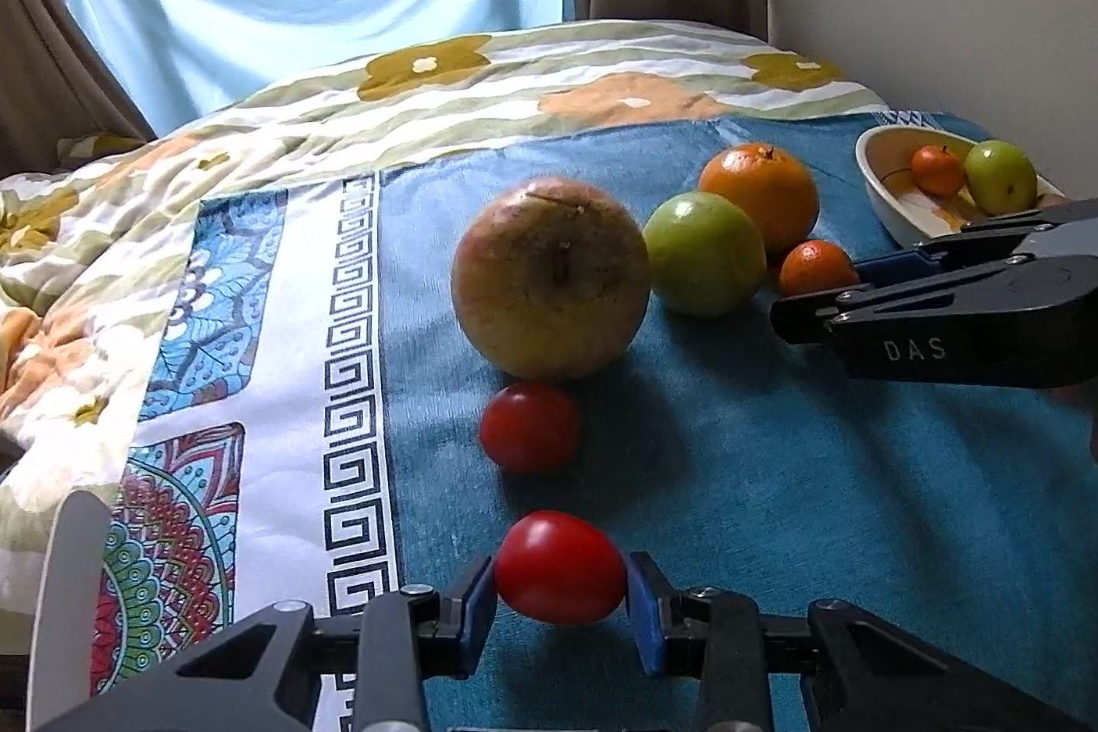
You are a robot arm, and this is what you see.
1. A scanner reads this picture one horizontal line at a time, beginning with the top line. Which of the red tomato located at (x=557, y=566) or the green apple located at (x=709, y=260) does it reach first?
The green apple
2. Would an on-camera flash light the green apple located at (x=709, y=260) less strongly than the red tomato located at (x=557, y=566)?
Yes
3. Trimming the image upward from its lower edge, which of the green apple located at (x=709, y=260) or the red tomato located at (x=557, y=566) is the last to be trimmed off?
The green apple
